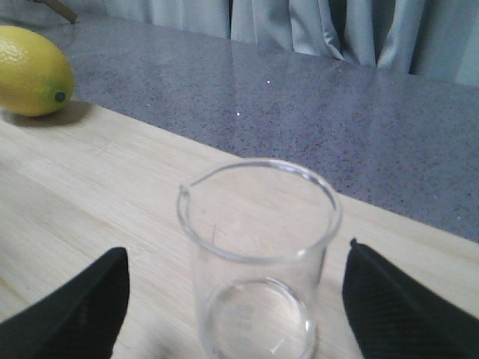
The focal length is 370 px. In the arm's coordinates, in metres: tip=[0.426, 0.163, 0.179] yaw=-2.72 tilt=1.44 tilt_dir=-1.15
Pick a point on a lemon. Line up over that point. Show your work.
Lemon: at (37, 82)
Where the gripper would land: (244, 341)
Gap right in the image ≈ -0.143 m
Gap up in the image ≈ 0.176 m
Image right, in the arm's axes = (cos(yaw), sin(yaw)) = (cos(-2.72), sin(-2.72)) = (-0.912, -0.409)
Image up, in the arm's axes = (-sin(yaw), cos(yaw)) = (0.409, -0.912)
Move = gap right × image right + gap up × image up = -0.143 × (-0.912, -0.409) + 0.176 × (0.409, -0.912) = (0.202, -0.102) m
New position = tip + move = (0.426, 0.163) + (0.202, -0.102) = (0.628, 0.061) m
Length of the move = √(0.202² + (-0.102)²) = 0.226 m
Lined up before moving (within 0.02 m)? 0.226 ≥ 0.02, so no
